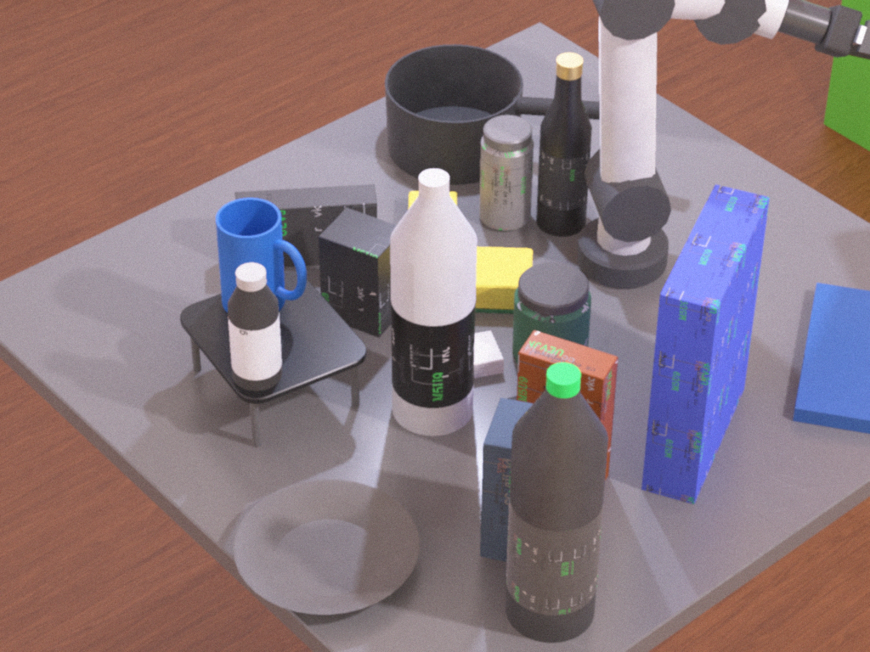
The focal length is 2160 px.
<question>Of the jar at (x=506, y=173) and the box at (x=703, y=342), which has the smaller depth? Use a full sentence.</question>
<answer>Comparing the jar at (x=506, y=173) with the box at (x=703, y=342), the nearer to the camera is the box.</answer>
<question>Can you measure the jar at (x=506, y=173) to pixel (x=630, y=139)? [m] Use a full sentence.</question>
<answer>Going straight from the jar at (x=506, y=173) to pixel (x=630, y=139) covers 0.19 m.</answer>
<question>i need the depth for pixel (x=592, y=189)
[m] Use a full sentence.</question>
<answer>The depth of pixel (x=592, y=189) is 2.46 m.</answer>
<question>Between the box at (x=703, y=342) and pixel (x=171, y=224), how far is it? [m] Use a full sentence.</question>
<answer>Going straight from pixel (x=171, y=224) to the box at (x=703, y=342) covers 0.77 m.</answer>
<question>Distance from camera to pixel (x=668, y=266): does it exceed 1 m? Answer yes or no.</question>
<answer>yes</answer>
<question>Could you estimate how far pixel (x=575, y=220) is from the camera? [m] Use a full sentence.</question>
<answer>Pixel (x=575, y=220) has a depth from the camera of 2.56 m.</answer>
